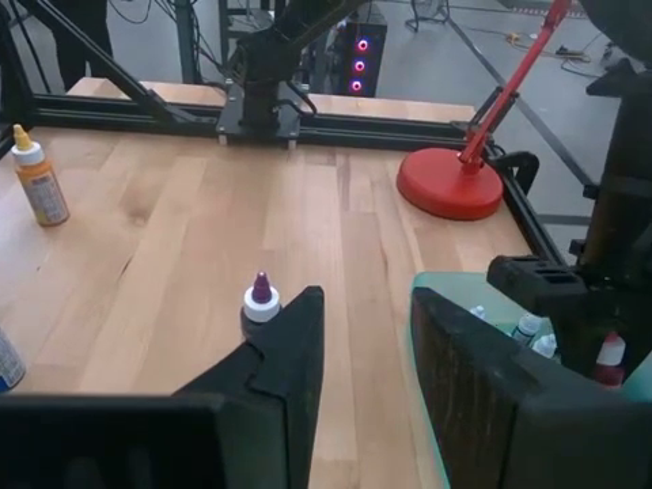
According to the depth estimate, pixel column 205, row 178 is 611 millimeters from the camera.
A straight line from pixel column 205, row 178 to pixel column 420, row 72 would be 3091 millimeters long.
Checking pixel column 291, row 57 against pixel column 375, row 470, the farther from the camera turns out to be pixel column 291, row 57.
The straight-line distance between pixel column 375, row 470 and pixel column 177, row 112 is 583 millimeters.
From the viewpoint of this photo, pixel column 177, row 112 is 687 millimeters away.
